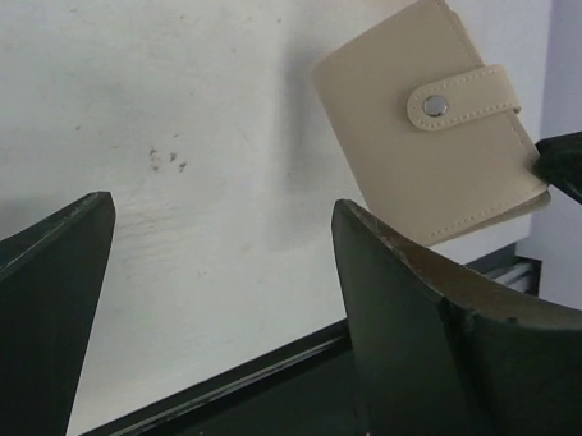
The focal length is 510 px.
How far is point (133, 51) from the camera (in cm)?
21.3
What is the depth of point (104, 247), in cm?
14.4
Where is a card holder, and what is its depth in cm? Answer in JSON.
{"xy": [440, 152], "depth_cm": 22.3}
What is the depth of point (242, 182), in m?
0.270
